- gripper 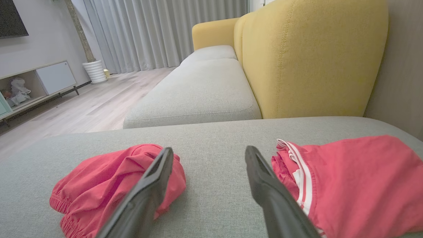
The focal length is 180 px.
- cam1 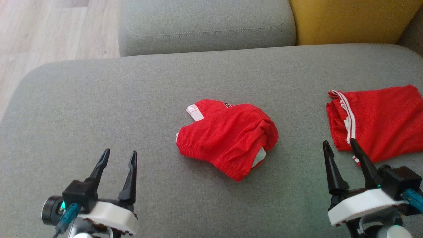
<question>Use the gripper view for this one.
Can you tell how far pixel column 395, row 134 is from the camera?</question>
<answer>38.6 cm</answer>
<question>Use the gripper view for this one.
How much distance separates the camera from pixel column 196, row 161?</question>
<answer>33.4 cm</answer>
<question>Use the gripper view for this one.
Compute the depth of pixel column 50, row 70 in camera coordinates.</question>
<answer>223.0 cm</answer>
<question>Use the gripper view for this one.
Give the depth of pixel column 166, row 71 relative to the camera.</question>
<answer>347.8 cm</answer>
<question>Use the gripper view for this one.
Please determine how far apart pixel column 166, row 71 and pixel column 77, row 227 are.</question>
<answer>352.3 cm</answer>
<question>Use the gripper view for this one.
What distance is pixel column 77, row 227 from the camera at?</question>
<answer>17.9 cm</answer>
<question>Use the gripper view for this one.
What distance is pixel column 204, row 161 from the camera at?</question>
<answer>33.5 cm</answer>
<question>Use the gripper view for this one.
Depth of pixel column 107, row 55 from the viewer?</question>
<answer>385.2 cm</answer>
